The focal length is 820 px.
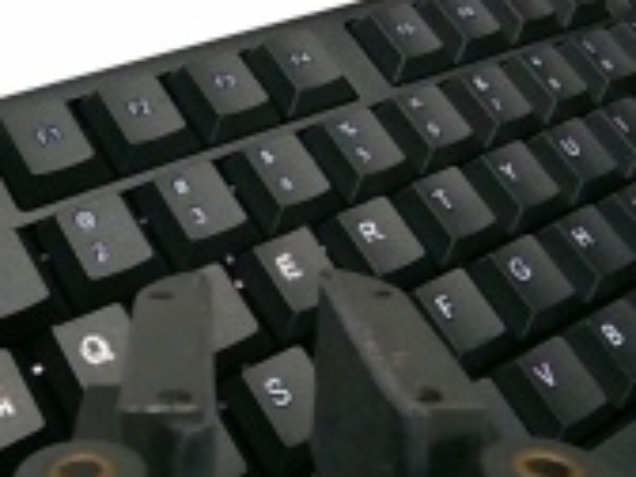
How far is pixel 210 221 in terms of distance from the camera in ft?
0.465

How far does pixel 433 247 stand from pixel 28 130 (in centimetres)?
7.8

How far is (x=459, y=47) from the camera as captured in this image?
0.193 m

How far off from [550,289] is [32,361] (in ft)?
0.314

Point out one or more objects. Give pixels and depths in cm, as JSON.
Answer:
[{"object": "keyboard", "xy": [531, 210], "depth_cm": 17.2}]

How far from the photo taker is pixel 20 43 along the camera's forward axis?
179 mm

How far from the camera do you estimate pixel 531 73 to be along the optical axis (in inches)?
7.65

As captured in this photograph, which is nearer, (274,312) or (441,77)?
(274,312)

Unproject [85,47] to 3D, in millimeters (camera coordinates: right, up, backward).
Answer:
(-54, 44, -185)

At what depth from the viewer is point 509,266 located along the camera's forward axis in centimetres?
16.1

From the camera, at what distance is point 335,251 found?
153mm

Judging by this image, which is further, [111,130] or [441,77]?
[441,77]

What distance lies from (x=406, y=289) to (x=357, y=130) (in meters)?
0.033

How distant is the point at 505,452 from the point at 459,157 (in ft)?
0.359

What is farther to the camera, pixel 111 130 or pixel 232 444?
pixel 111 130

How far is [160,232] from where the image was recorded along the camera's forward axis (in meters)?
0.141

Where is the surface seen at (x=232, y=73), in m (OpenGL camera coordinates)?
(-0.017, 0.032, -0.162)

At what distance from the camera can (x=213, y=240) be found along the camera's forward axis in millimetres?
141
